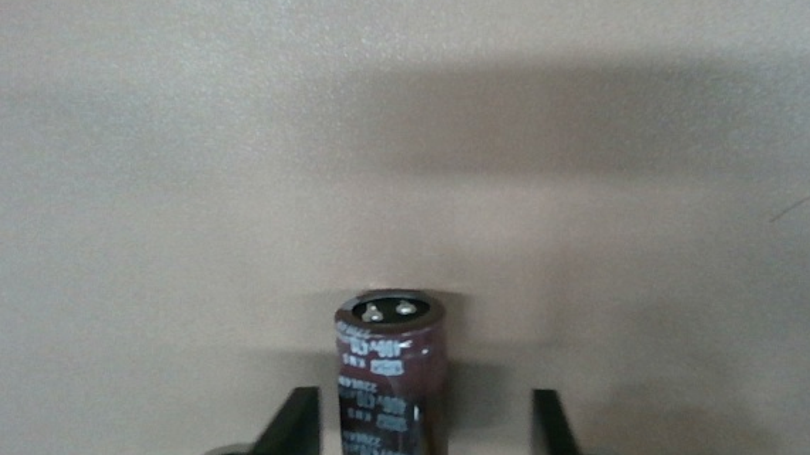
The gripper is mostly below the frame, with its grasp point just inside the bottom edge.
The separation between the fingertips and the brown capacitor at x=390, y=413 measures 2.7cm.
